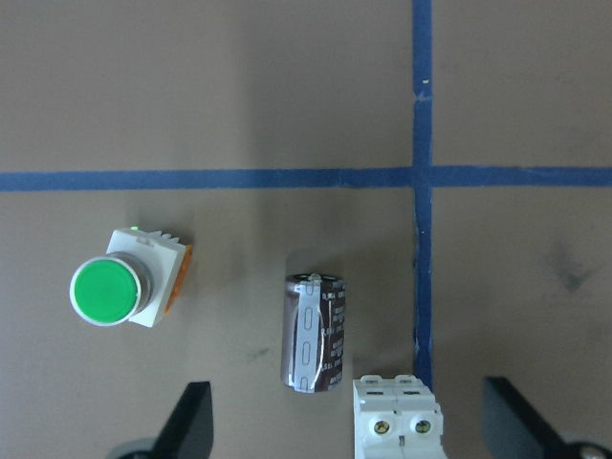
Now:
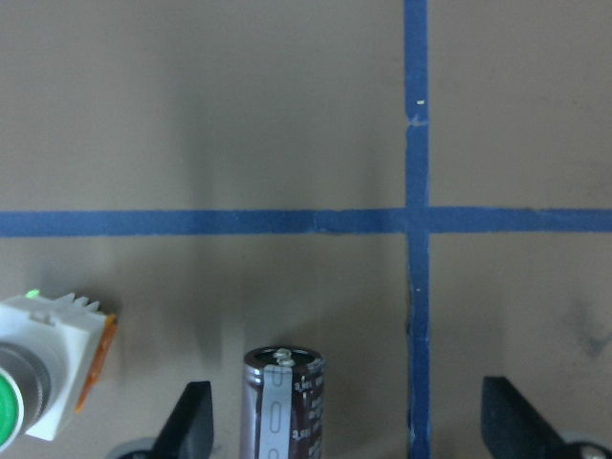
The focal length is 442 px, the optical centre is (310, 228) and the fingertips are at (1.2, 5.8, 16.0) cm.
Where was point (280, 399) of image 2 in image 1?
[311, 305]
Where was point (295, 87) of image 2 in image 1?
[326, 72]
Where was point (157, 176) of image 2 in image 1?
[220, 143]
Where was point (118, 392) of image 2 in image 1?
[192, 305]
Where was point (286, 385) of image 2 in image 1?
[316, 295]
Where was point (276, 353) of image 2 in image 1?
[310, 276]
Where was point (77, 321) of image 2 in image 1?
[168, 245]
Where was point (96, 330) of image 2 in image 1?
[180, 252]
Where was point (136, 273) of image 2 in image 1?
[205, 216]
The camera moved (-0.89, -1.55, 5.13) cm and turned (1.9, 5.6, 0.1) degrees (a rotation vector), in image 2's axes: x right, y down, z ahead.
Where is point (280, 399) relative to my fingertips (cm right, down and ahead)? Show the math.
Same point in image 1: (311, 305)
Lens distortion: small
With the camera's turn undone = (311, 305) rotated by (-1.9, -5.6, -0.1) degrees = (268, 321)
Disparity in y = 321 - 399 = -78 px
Pixels from centre = 321 - 228 = 93 px
Depth = (focal length * move down - pixels from centre * move ahead) / disparity = (442 * (-1.55) - 93 * 5.13) / (-78) = (-685.1 - 477.09) / (-78) = -1162.19 / (-78) = 14.9 cm
Right of the camera = (x - centre x) * depth / focal length = (280 - 310) * 14.9 / 442 = -1.0 cm
Down from the camera = (y - centre y) * depth / focal length = (399 - 228) * 14.9 / 442 = 5.8 cm
From the fingertips = (right, down, depth) - fingertips = (-1.0, 5.8, 14.9) - (1.2, 5.8, 16.0) = (-2.2, 0.0, -1.1) cm
Between the fingers? maybe
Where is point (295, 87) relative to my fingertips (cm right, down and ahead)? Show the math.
Same point in image 1: (326, 72)
Lens distortion: small, but the point shifts too little to triangulate reliably
Depth by eye: about 17.7 cm
Right of the camera = (x - centre x) * depth / focal length = (295 - 310) * 17.7 / 442 = -0.6 cm
Down from the camera = (y - centre y) * depth / focal length = (87 - 228) * 17.7 / 442 = -5.6 cm
From the fingertips = (right, down, depth) - fingertips = (-0.6, -5.6, 17.7) - (1.2, 5.8, 16.0) = (-1.8, -11.4, 1.7) cm
Between the fingers? no
